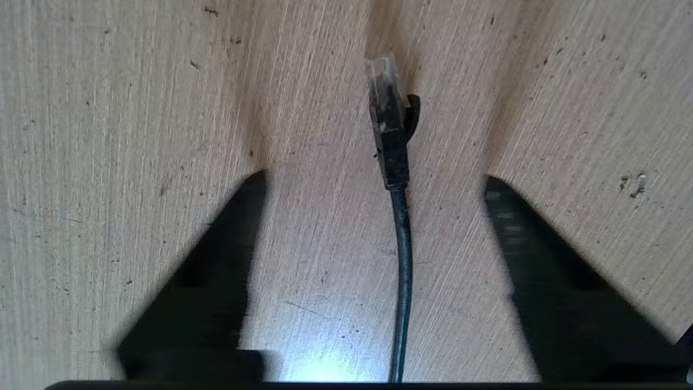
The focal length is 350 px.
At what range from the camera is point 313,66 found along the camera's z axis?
0.105 meters

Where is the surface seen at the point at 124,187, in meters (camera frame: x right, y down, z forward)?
(-0.073, -0.004, 0.116)

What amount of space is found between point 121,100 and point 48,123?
0.078 ft

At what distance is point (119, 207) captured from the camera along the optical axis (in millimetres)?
119

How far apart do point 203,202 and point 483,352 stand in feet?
0.451

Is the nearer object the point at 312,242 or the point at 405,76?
the point at 405,76

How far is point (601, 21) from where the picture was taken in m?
0.105

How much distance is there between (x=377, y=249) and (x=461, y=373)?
0.083 meters

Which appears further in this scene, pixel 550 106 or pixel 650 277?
pixel 650 277

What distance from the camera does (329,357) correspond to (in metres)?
0.156

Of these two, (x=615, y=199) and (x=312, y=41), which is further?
(x=615, y=199)

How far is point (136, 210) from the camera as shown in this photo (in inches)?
4.73

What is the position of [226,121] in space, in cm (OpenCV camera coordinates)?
(-3.7, -2.4, 11.0)

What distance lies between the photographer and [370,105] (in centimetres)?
10.8

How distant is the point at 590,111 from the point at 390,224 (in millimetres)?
77

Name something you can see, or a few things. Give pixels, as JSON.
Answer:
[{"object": "ethernet cable", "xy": [401, 260]}]

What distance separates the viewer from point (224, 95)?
0.106 m

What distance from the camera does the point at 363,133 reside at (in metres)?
0.114
